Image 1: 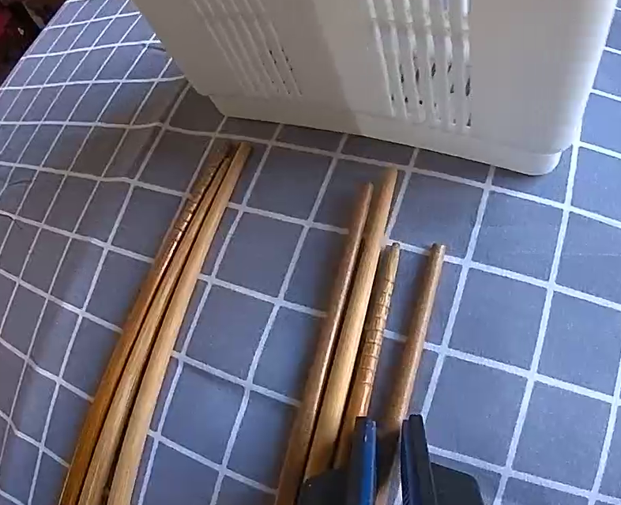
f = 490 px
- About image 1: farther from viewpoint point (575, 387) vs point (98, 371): Point (98, 371)
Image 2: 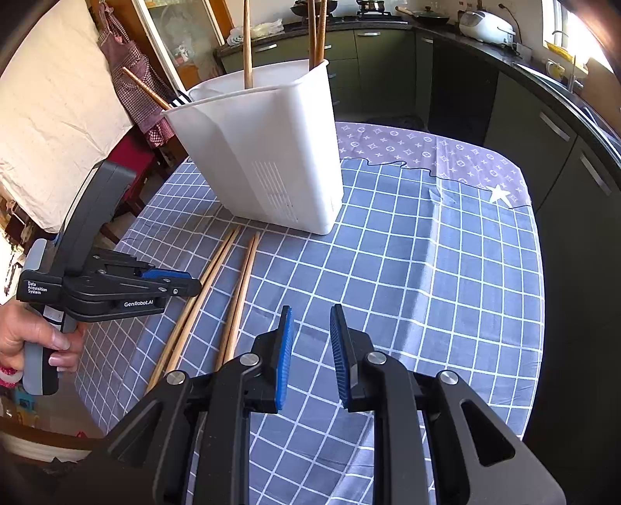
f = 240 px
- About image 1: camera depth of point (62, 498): 143 mm
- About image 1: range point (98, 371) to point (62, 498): 49 mm
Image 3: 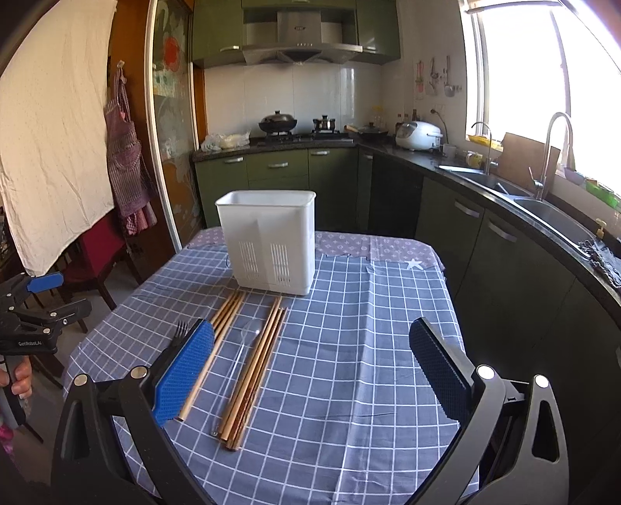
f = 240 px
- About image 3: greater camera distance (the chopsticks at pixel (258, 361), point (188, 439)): The chopsticks at pixel (258, 361)
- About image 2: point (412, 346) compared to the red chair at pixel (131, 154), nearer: Point (412, 346)
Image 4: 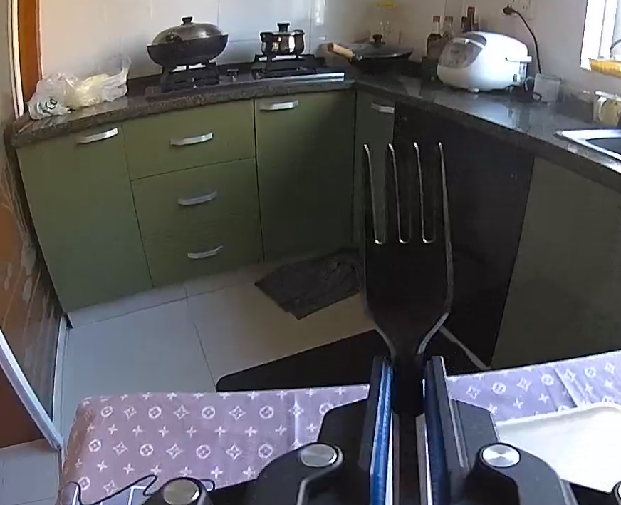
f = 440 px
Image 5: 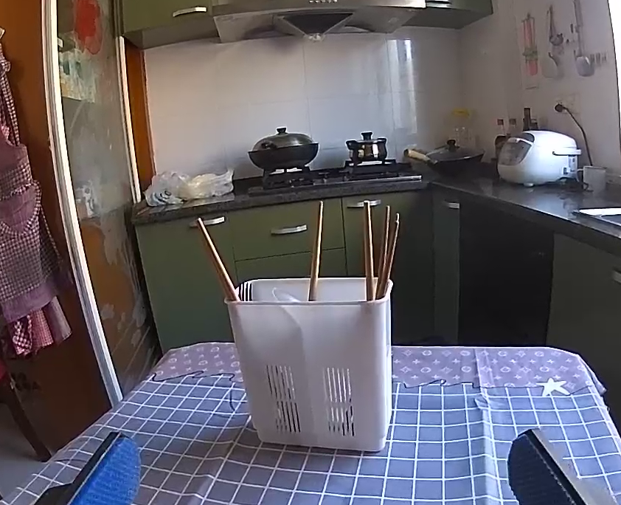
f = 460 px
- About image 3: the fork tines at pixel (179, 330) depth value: 322 mm
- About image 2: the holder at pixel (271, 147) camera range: 155 mm
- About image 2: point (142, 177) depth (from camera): 1109 mm
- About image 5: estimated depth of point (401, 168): 2127 mm
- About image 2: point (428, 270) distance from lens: 199 mm
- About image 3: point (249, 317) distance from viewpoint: 352 mm
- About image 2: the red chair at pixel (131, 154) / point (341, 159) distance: 1329 mm
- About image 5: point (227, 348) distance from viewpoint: 675 mm
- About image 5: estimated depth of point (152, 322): 1991 mm
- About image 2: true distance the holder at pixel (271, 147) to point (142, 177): 1407 mm
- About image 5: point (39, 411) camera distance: 1448 mm
